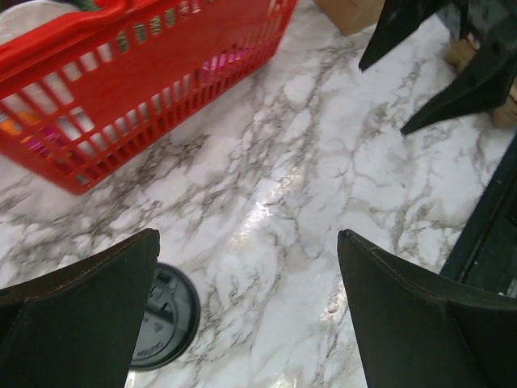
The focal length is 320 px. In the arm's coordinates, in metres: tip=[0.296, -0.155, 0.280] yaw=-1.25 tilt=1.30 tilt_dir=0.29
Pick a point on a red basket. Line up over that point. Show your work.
Red basket: at (98, 84)
Where the gripper would land: (230, 299)
Error right in the image ≈ -0.126 m
Error up in the image ≈ 0.157 m
Image right, in the arm's axes = (cos(yaw), sin(yaw)) = (cos(-1.25), sin(-1.25)) = (0.315, -0.949)
Image up, in the arm's axes = (-sin(yaw), cos(yaw)) = (0.949, 0.315)
Move = error right · image right + error up · image up = -0.126 · (0.315, -0.949) + 0.157 · (0.949, 0.315) = (0.109, 0.169) m
New position = tip + move = (0.296, -0.155) + (0.109, 0.169) = (0.405, 0.014) m
Length of the move = √(0.109² + 0.169²) = 0.201 m
Lined up before moving (within 0.02 m)? 0.201 ≥ 0.02, so no
